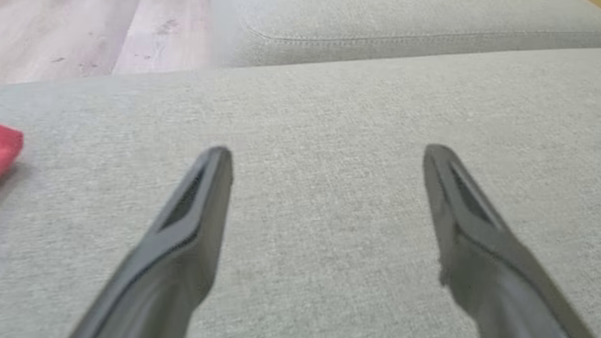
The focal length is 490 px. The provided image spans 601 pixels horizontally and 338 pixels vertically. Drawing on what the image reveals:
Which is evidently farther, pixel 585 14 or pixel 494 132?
pixel 585 14

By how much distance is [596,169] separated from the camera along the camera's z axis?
0.833ft

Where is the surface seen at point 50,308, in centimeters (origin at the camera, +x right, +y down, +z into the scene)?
(-9.0, 5.0, 18.4)

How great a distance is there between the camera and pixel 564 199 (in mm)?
234

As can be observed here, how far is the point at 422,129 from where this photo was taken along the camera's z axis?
11.25 inches

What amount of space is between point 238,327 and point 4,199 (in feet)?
0.437

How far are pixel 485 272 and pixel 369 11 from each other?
1.765ft

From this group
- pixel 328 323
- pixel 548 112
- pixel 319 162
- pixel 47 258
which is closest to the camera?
pixel 328 323

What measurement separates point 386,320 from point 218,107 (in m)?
0.183

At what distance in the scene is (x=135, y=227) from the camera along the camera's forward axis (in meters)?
0.216

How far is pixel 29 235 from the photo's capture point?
0.212 metres

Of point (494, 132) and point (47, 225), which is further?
point (494, 132)

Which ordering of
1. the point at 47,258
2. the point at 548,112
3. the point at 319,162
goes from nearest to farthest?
the point at 47,258, the point at 319,162, the point at 548,112

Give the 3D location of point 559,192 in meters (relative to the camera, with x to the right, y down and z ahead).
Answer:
(0.130, 0.012, 0.238)

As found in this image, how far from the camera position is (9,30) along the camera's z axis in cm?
144.5

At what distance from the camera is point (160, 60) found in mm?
1281

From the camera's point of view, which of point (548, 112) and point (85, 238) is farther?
point (548, 112)

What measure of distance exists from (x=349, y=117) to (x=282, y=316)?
5.91 inches

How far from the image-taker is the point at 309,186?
24.0cm

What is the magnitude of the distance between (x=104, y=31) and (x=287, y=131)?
1.365 m

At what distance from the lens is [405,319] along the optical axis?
0.180 meters

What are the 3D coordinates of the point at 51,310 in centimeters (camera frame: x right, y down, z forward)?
(-9.0, 5.1, 18.3)

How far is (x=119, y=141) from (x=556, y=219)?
0.229 m
